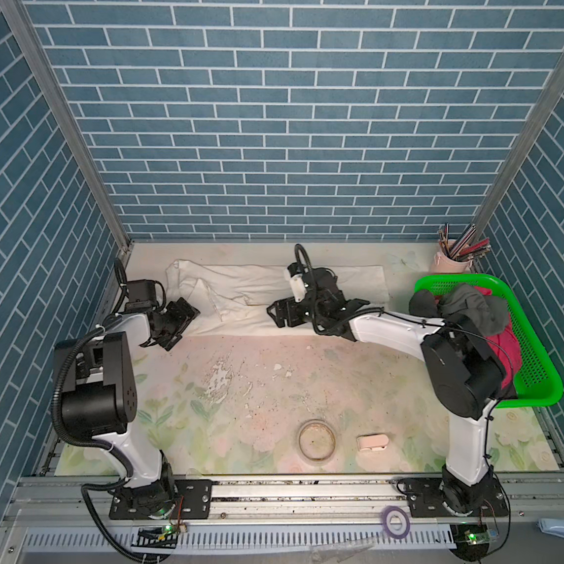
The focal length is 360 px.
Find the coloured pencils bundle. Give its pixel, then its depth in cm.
(463, 245), 107.1 cm
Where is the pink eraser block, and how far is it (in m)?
(366, 442), 0.799 m
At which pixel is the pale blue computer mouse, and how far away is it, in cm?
(562, 527), 70.6 cm
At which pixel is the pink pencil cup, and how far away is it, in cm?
(440, 264), 106.5 cm
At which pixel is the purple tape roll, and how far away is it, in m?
(388, 512), 0.730 m
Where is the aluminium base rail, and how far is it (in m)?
(364, 499), 0.767 m
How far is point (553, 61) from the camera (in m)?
0.84
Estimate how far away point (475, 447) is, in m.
0.59
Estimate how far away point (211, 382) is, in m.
0.92
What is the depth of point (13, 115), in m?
0.77
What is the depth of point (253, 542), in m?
0.71
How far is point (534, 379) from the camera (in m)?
0.88
